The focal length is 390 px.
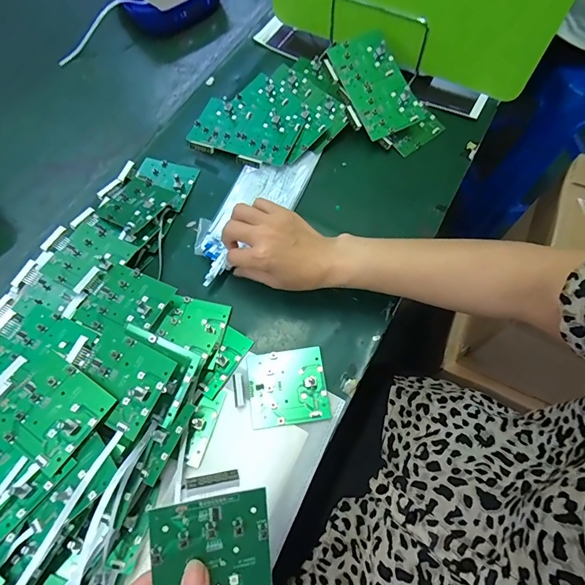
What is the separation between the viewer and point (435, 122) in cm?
54.8

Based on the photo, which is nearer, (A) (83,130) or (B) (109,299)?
(B) (109,299)

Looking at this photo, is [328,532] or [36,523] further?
[328,532]

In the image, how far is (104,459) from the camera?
322 mm

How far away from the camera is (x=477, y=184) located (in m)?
1.182

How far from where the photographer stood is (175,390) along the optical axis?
0.367 meters

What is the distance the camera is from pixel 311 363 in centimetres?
40.8

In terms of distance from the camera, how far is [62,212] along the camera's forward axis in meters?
0.510

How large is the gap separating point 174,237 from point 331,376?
26.0 centimetres

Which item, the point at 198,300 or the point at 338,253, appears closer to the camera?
the point at 338,253

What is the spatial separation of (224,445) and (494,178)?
1124 millimetres

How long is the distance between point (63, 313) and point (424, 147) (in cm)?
49.6

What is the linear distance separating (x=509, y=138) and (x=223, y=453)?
1098mm

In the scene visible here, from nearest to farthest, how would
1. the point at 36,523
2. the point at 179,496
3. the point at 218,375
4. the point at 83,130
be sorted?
the point at 36,523 < the point at 179,496 < the point at 218,375 < the point at 83,130

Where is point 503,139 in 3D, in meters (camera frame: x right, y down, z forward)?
(0.577, -0.420, 1.054)

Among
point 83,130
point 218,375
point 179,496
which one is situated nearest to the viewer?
point 179,496

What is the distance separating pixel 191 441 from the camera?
38.0 cm

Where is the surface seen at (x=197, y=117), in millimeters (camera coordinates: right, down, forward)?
(-139, -254, 561)

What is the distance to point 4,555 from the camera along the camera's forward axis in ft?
0.988

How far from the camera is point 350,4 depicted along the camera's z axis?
0.564 meters

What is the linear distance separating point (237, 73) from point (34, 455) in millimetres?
579

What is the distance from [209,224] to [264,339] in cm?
16.9

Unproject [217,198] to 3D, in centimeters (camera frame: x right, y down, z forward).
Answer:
(-9.9, -12.3, 50.5)
